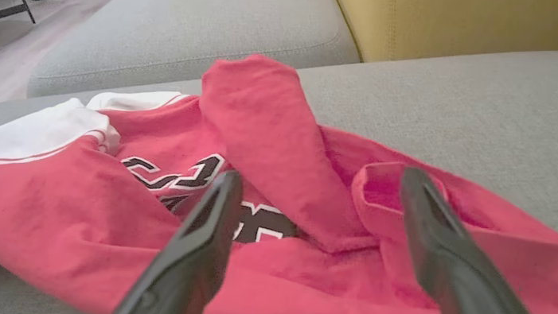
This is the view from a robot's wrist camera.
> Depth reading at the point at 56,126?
267 millimetres
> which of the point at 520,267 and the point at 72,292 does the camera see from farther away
the point at 72,292
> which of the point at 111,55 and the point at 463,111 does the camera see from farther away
the point at 111,55
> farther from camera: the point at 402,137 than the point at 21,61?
no
